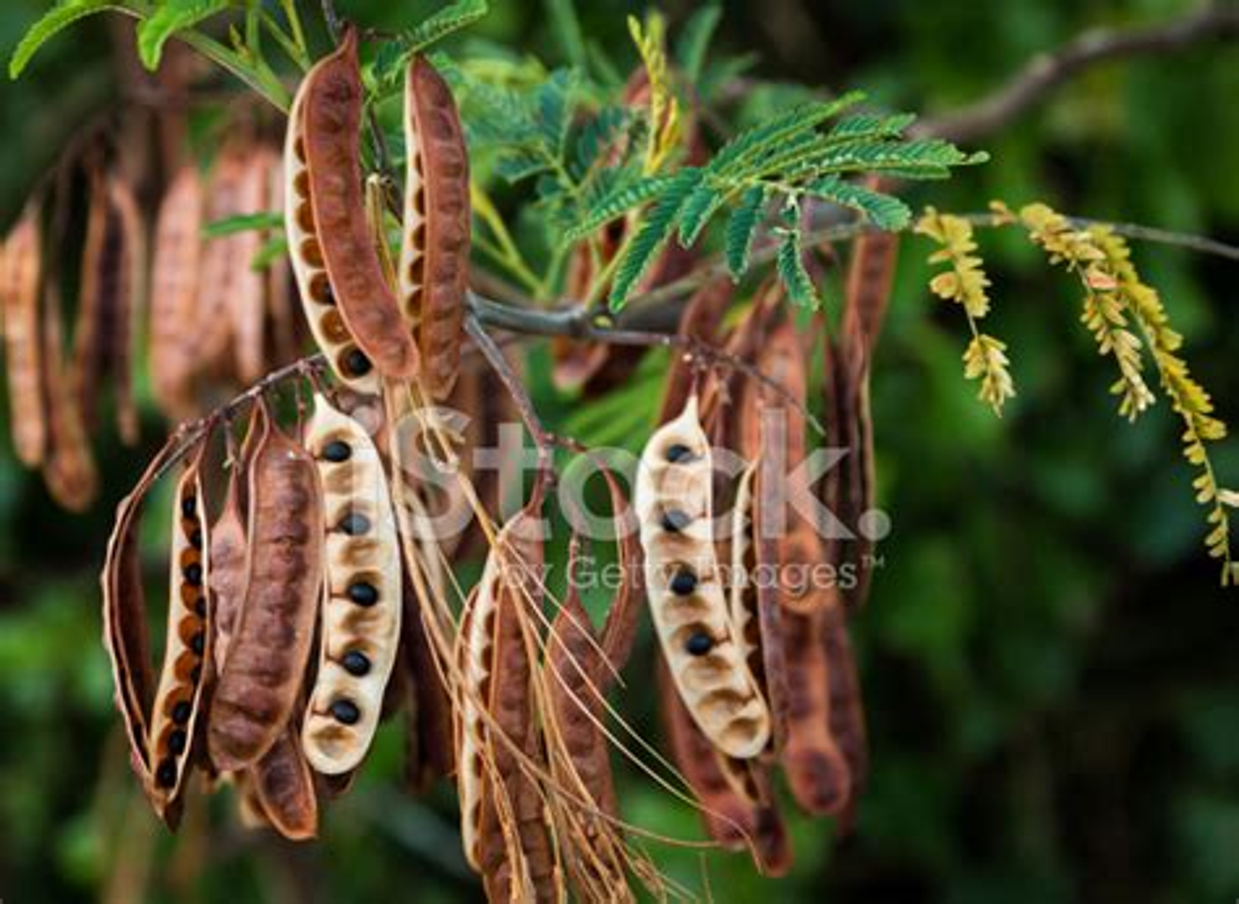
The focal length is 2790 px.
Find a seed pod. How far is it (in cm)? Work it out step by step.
Location: (351, 594)
Opposite edges: (346, 772), (354, 421)
Size in pixels = √((354 − 346)² + (772 − 421)²) = 351 px
Real size ≈ 7.2 cm
Depth = focal length × real size ÷ size in pixels = 2790 × 7.2 ÷ 351 = 57.2 cm
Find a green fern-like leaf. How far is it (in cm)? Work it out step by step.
Location: (652, 236)
Opposite edges: (612, 309), (691, 168)
Size in pixels = √((691 − 612)² + (309 − 168)²) = 162 px
Real size ≈ 3.4 cm
Depth = focal length × real size ÷ size in pixels = 2790 × 3.4 ÷ 162 = 58.6 cm
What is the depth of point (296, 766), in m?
0.592
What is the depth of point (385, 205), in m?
0.594
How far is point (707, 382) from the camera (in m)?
0.638
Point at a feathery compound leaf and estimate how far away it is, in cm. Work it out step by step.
Location: (777, 131)
Opposite edges: (709, 165), (863, 95)
Size in pixels = √((863 − 709)² + (165 − 95)²) = 169 px
Real size ≈ 3.6 cm
Depth = focal length × real size ÷ size in pixels = 2790 × 3.6 ÷ 169 = 59.4 cm
